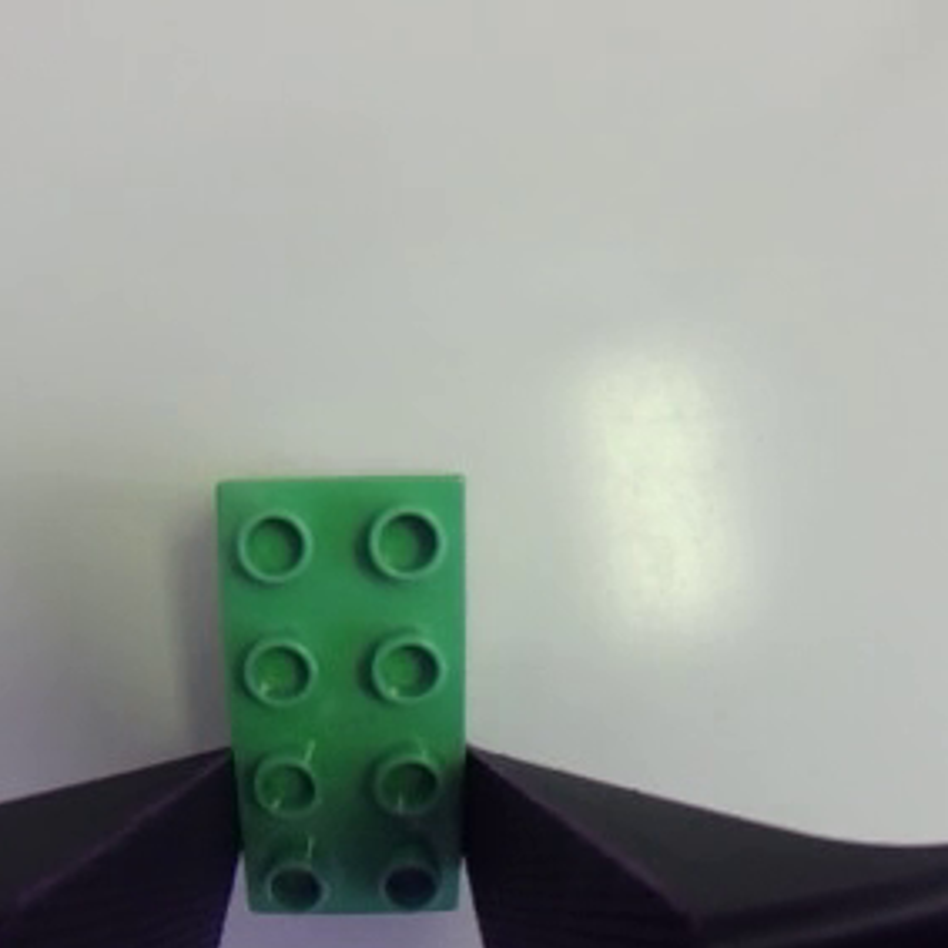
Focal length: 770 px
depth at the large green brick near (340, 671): 10 cm
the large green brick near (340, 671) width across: 3 cm
